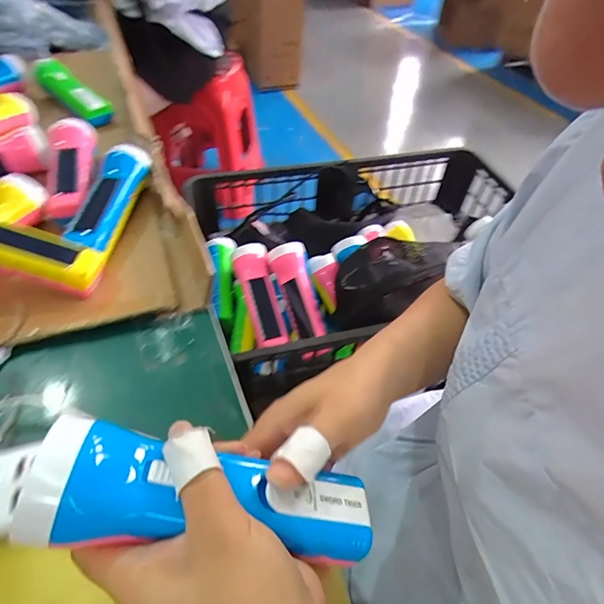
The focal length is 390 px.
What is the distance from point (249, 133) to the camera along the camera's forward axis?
172.9 centimetres

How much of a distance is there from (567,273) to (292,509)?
0.179 meters

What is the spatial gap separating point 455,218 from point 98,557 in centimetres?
85.1

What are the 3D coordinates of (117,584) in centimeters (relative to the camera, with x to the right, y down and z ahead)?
(-7.5, 11.5, 15.9)

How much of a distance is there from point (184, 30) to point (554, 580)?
1519 mm

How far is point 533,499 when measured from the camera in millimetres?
181

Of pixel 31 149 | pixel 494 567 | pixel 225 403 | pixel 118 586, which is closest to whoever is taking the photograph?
pixel 118 586

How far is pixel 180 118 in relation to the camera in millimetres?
1440

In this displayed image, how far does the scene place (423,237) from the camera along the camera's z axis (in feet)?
2.646

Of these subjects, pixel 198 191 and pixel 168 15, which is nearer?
pixel 198 191

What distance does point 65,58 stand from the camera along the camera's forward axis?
2.706 ft

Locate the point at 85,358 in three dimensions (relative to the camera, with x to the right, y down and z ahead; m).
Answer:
(-0.195, 0.050, 0.351)

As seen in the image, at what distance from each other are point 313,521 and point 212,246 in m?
0.493

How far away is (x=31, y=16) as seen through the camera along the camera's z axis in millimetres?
761

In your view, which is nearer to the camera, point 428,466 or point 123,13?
point 428,466

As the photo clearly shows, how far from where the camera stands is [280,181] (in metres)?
0.742

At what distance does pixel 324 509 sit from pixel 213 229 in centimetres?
65.3

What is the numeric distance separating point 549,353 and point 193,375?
0.882 ft

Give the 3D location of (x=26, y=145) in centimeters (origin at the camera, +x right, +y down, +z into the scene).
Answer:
(-33.6, -19.0, 47.6)

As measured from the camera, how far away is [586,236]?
193 millimetres

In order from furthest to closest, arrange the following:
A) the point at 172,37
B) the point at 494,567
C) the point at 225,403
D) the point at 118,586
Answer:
the point at 172,37
the point at 225,403
the point at 494,567
the point at 118,586

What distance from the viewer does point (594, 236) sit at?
188mm
